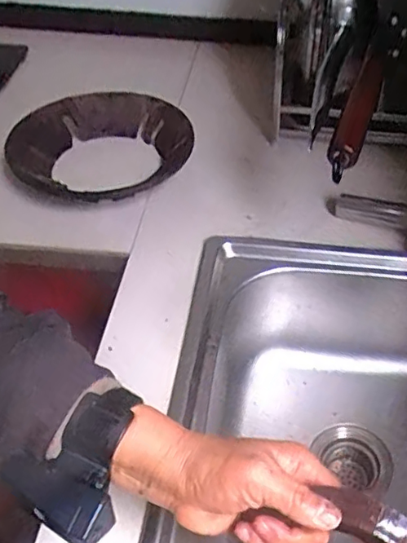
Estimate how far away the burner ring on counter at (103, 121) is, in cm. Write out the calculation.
Edge pixels: (4, 147), (193, 147)
Actual size ≈ 27.2 cm
Size in the image = 193 − 4 = 189 px
Focal length ≈ 550 px
Depth = focal length × actual size / size in the image = 550 × 27.2 / 189 = 79.2 cm
